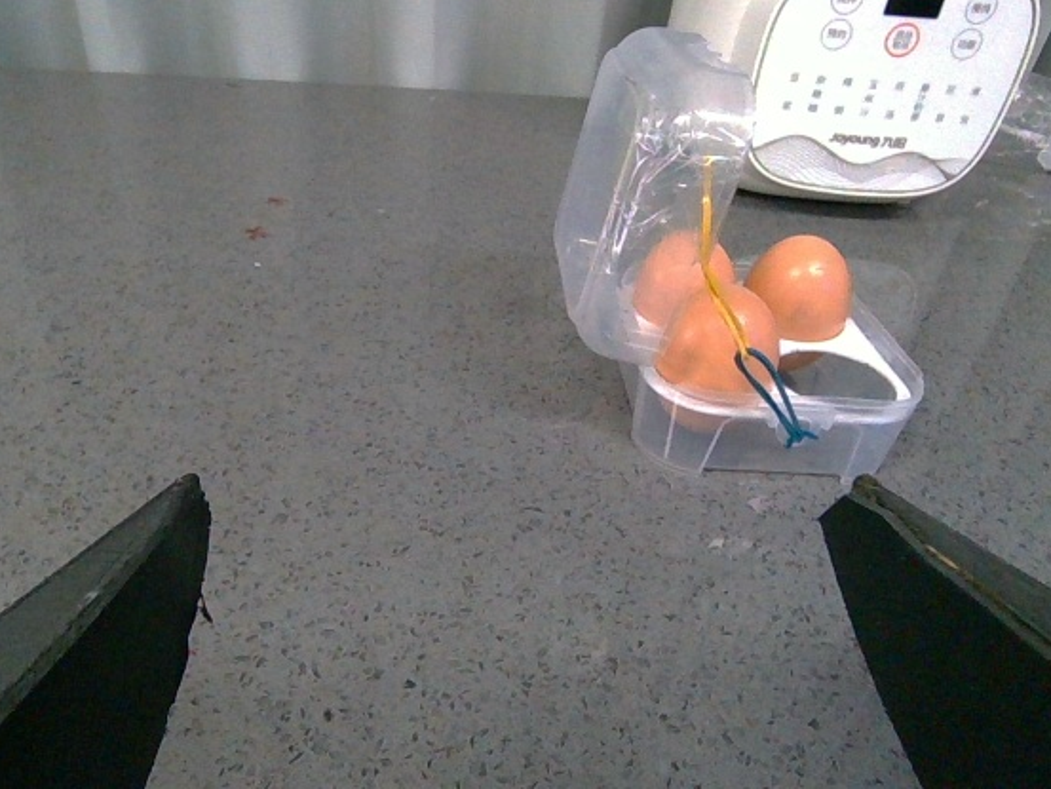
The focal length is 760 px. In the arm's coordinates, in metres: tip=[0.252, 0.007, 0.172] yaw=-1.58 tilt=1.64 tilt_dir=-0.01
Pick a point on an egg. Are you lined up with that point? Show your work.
Egg: at (802, 276)
Going straight down, the gripper lands: below the picture
Gap right in the picture ≈ 0.127 m
Gap up in the picture ≈ 0.189 m
Picture right, in the arm's axes = (cos(yaw), sin(yaw)) = (cos(-1.58), sin(-1.58)) = (-0.009, -1.000)
Picture up, in the arm's axes = (-sin(yaw), cos(yaw)) = (1.000, -0.009)
Move = gap right × picture right + gap up × picture up = 0.127 × (-0.009, -1.000) + 0.189 × (1.000, -0.009) = (0.188, -0.129) m
Goal = tip + move = (0.252, 0.007) + (0.188, -0.129) = (0.440, -0.122) m
Distance to move = √(0.188² + (-0.129)²) = 0.228 m
Lined up (within 0.02 m)? 0.228 ≥ 0.02, so no
